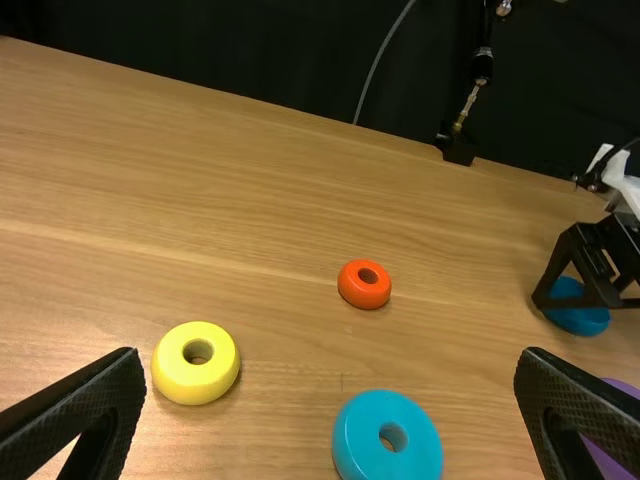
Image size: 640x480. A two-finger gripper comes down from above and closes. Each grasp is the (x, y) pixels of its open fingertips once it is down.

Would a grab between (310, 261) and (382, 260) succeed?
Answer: No

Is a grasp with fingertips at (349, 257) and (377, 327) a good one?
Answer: Yes

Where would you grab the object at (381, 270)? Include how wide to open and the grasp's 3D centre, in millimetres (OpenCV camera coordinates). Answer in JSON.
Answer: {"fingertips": [[326, 272], [398, 307]], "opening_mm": 65, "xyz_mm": [31, 42, 317]}

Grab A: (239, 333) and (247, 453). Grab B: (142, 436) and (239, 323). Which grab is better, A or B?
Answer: B

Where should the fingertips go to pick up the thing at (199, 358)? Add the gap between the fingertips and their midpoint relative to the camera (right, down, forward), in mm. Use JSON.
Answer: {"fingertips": [[132, 369], [255, 372]], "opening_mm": 69, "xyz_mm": [-74, 78, 227]}

